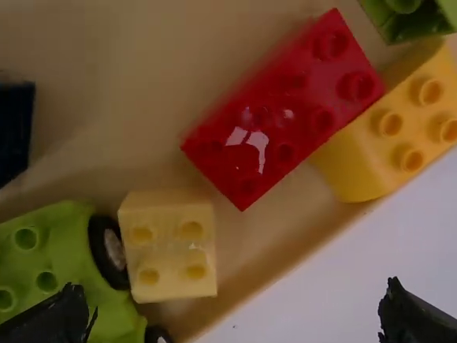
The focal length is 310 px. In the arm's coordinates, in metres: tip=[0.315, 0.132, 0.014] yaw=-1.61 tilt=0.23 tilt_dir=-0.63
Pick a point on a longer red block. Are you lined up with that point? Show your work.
Longer red block: at (283, 110)
Spot straight below the gripper: (219, 245)
Offset right in the image: about 0.019 m
Offset up in the image: about 0.058 m
Image right, in the arm's axes = (cos(yaw), sin(yaw)) = (cos(-1.61), sin(-1.61)) = (-0.039, -0.999)
Image up, in the arm's axes = (-sin(yaw), cos(yaw)) = (0.999, -0.039)
Move = offset right * image right + offset up * image up = 0.019 * (-0.039, -0.999) + 0.058 * (0.999, -0.039) = (0.057, -0.021) m
Target = tip + move = (0.315, 0.132) + (0.057, -0.021) = (0.372, 0.111) m
Length of the move = sqrt(0.057^2 + (-0.021)^2) = 0.061 m
Lined up (within 0.02 m)? 0.061 >= 0.02, so no
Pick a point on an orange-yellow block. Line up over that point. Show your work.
Orange-yellow block: at (401, 127)
Spot straight below the gripper: (219, 245)
Offset right in the image: about 0.060 m
Offset up in the image: about 0.051 m
Image right, in the arm's axes = (cos(yaw), sin(yaw)) = (cos(-1.61), sin(-1.61)) = (-0.039, -0.999)
Image up, in the arm's axes = (-sin(yaw), cos(yaw)) = (0.999, -0.039)
Move = offset right * image right + offset up * image up = 0.060 * (-0.039, -0.999) + 0.051 * (0.999, -0.039) = (0.049, -0.062) m
Target = tip + move = (0.315, 0.132) + (0.049, -0.062) = (0.364, 0.070) m
Length of the move = sqrt(0.049^2 + (-0.062)^2) = 0.079 m
Lined up to begin with (within 0.02 m)? 0.079 >= 0.02, so no
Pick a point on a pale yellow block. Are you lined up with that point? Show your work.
Pale yellow block: at (169, 246)
Spot straight below the gripper: (219, 245)
Offset right in the image: about -0.020 m
Offset up in the image: about 0.010 m
Image right, in the arm's axes = (cos(yaw), sin(yaw)) = (cos(-1.61), sin(-1.61)) = (-0.039, -0.999)
Image up, in the arm's axes = (-sin(yaw), cos(yaw)) = (0.999, -0.039)
Move = offset right * image right + offset up * image up = -0.020 * (-0.039, -0.999) + 0.010 * (0.999, -0.039) = (0.011, 0.020) m
Target = tip + move = (0.315, 0.132) + (0.011, 0.020) = (0.326, 0.152) m
Length of the move = sqrt(0.011^2 + 0.020^2) = 0.023 m
Lined up (within 0.02 m)? 0.023 >= 0.02, so no
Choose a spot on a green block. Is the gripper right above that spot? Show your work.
Green block: at (412, 16)
Spot straight below the gripper: (219, 245)
Offset right in the image: about 0.066 m
Offset up in the image: about 0.088 m
Image right, in the arm's axes = (cos(yaw), sin(yaw)) = (cos(-1.61), sin(-1.61)) = (-0.039, -0.999)
Image up, in the arm's axes = (-sin(yaw), cos(yaw)) = (0.999, -0.039)
Move = offset right * image right + offset up * image up = 0.066 * (-0.039, -0.999) + 0.088 * (0.999, -0.039) = (0.085, -0.069) m
Target = tip + move = (0.315, 0.132) + (0.085, -0.069) = (0.400, 0.063) m
Length of the move = sqrt(0.085^2 + (-0.069)^2) = 0.109 m
Lined up (within 0.02 m)? 0.109 >= 0.02, so no
